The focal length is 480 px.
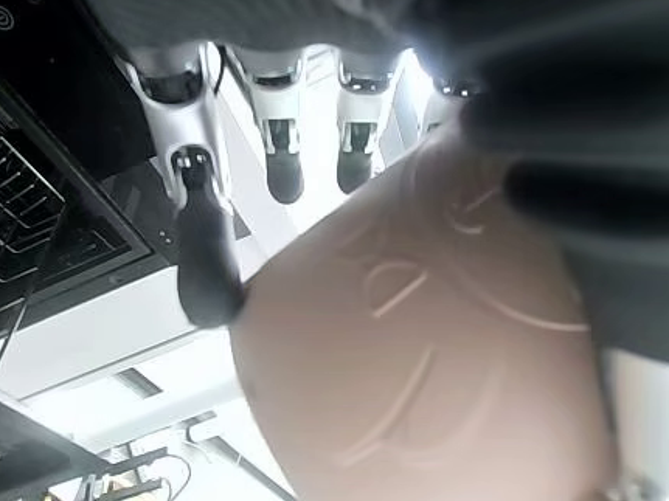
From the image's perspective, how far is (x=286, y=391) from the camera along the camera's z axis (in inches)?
3.72

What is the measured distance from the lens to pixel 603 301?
2.59 inches

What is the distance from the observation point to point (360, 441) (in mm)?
87

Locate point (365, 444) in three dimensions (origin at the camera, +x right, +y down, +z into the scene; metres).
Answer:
(0.005, 0.036, 0.086)

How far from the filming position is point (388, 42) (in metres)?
0.074

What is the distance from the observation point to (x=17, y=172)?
0.451m

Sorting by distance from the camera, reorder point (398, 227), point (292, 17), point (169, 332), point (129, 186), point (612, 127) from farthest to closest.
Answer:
point (169, 332)
point (129, 186)
point (398, 227)
point (292, 17)
point (612, 127)

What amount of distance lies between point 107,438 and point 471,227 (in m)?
0.818

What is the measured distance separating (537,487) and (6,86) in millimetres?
439

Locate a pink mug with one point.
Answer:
(404, 388)

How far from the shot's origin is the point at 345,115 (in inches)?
5.73

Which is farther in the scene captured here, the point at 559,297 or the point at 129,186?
the point at 129,186

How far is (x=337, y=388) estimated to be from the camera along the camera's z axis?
0.090m

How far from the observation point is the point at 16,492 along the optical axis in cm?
31.5

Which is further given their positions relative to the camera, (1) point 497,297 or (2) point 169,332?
(2) point 169,332

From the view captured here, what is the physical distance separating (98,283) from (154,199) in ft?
0.399

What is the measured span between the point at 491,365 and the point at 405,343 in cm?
1.5

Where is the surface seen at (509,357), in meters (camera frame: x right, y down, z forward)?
(0.030, 0.018, 0.081)
